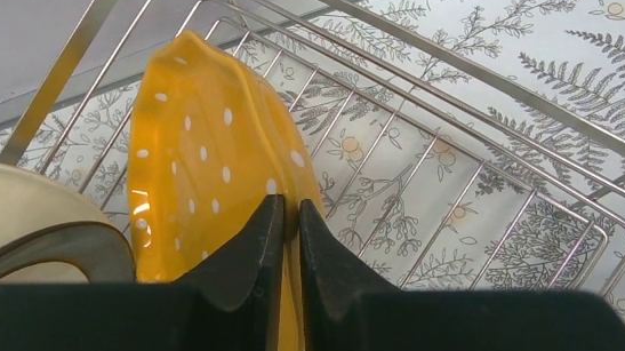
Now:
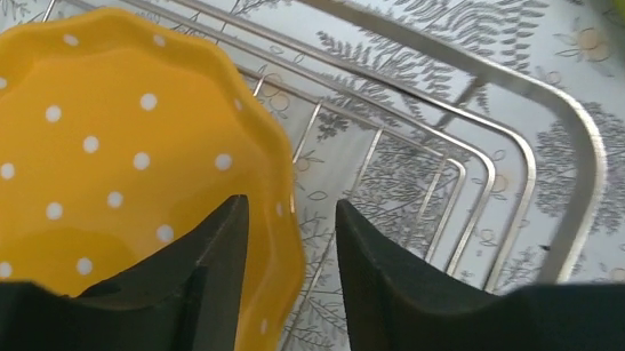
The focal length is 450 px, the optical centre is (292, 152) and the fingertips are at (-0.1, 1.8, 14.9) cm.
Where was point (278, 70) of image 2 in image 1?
[451, 131]
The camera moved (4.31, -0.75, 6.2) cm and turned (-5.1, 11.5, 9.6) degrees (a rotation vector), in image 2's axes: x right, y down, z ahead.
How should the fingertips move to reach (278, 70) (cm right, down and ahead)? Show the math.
Same point in image 1: (451, 131)
Lens distortion: small
With the camera's turn undone = (451, 131) rotated by (5.1, -11.5, -9.6) degrees = (348, 75)
Shift in x = 348 - 278 = 70 px
Pixels from centre = 348 - 292 = 56 px
Depth = (focal length × move right - pixels from centre × move ahead) / shift = (450 × 4.31 - 56 × 6.2) / 70 = (1939.5 - 347.2) / 70 = 1592.3 / 70 = 22.7 cm
Right of the camera = (x - centre x) × depth / focal length = (278 - 292) × 22.7 / 450 = -0.7 cm
Down from the camera = (y - centre y) × depth / focal length = (70 - 152) × 22.7 / 450 = -4.1 cm
Offset = (right, down, depth) - fingertips = (-0.7, -4.1, 22.7) - (-0.1, 1.8, 14.9) = (-0.6, -5.9, 7.8) cm
Between the fingers? no
